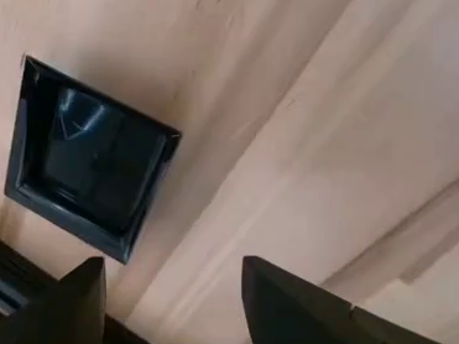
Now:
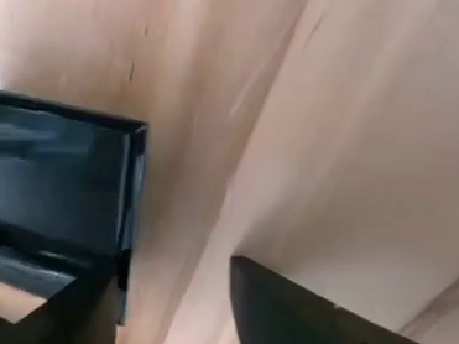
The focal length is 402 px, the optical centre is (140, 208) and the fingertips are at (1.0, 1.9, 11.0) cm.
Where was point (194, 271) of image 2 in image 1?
[187, 233]
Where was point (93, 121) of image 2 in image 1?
[141, 120]
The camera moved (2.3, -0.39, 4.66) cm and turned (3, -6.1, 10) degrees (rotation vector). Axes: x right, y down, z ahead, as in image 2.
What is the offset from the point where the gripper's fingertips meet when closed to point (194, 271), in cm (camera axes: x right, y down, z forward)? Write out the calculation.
Match in image 1: (187, 233)
Lens distortion: small
Without the rotation = (187, 233) rotated by (-3, 6.1, -10) degrees = (237, 242)
Parallax in x = 237 - 194 = 43 px
Pixels from centre = 237 - 140 = 97 px
Depth = (focal length * move right - pixels from centre * move ahead) / parallax = (402 * 2.3 - 97 * 4.66) / 43 = (924.6 - 452.02) / 43 = 472.58 / 43 = 11.0 cm
Right of the camera = (x - centre x) * depth / focal length = (194 - 140) * 11.0 / 402 = 1.5 cm
Down from the camera = (y - centre y) * depth / focal length = (271 - 208) * 11.0 / 402 = 1.7 cm
From the fingertips = (right, down, depth) - fingertips = (1.5, 1.7, 11.0) - (1.0, 1.9, 11.0) = (0.5, -0.2, 0.0) cm
If I closed now, would that point be between the fingertips? yes
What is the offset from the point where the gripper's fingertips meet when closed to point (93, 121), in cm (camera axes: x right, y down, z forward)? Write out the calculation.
Match in image 1: (141, 120)
Lens distortion: small
Without the rotation = (141, 120) rotated by (-3, 6.1, -10) degrees = (170, 139)
Parallax in x = 170 - 93 = 77 px
Pixels from centre = 170 - 140 = 30 px
Depth = (focal length * move right - pixels from centre * move ahead) / parallax = (402 * 2.3 - 30 * 4.66) / 77 = (924.6 - 139.8) / 77 = 784.8 / 77 = 10.2 cm
Right of the camera = (x - centre x) * depth / focal length = (93 - 140) * 10.2 / 402 = -1.2 cm
Down from the camera = (y - centre y) * depth / focal length = (121 - 208) * 10.2 / 402 = -2.2 cm
From the fingertips = (right, down, depth) - fingertips = (-1.2, -2.2, 10.2) - (1.0, 1.9, 11.0) = (-2.2, -4.1, -0.8) cm
If I closed now, would that point be between the fingertips? no
